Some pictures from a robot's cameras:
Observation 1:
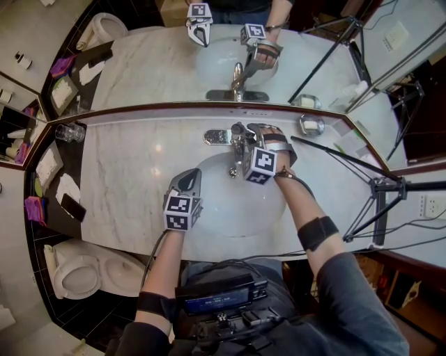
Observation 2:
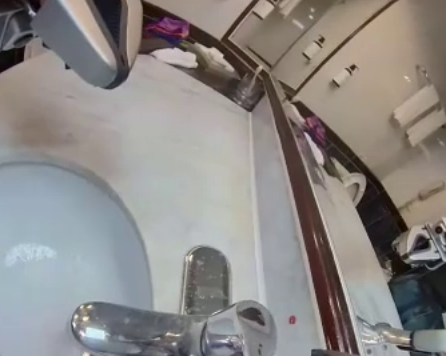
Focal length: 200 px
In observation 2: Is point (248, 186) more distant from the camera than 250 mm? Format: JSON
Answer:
{"result": true}
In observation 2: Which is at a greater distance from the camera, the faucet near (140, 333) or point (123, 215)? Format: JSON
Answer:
{"result": "point (123, 215)"}
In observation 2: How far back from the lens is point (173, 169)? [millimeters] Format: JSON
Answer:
{"result_mm": 368}
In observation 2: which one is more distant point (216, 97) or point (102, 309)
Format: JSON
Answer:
{"result": "point (216, 97)"}
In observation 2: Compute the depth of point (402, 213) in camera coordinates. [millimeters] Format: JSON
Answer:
{"result_mm": 1192}
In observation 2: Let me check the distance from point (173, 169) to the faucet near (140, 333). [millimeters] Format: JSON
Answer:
{"result_mm": 286}
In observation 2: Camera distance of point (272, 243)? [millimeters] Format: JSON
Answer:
{"result_mm": 295}
